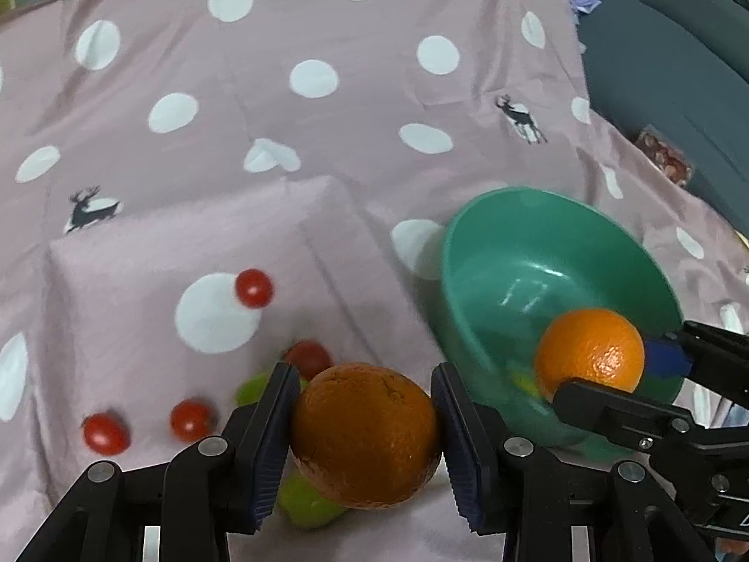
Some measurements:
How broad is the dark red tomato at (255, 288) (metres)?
roughly 0.029 m
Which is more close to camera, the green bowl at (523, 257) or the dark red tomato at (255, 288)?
The dark red tomato is closer to the camera.
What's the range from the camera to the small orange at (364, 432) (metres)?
I'd estimate 0.088 m.
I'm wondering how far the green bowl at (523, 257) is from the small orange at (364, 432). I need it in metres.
Looks like 0.288 m.
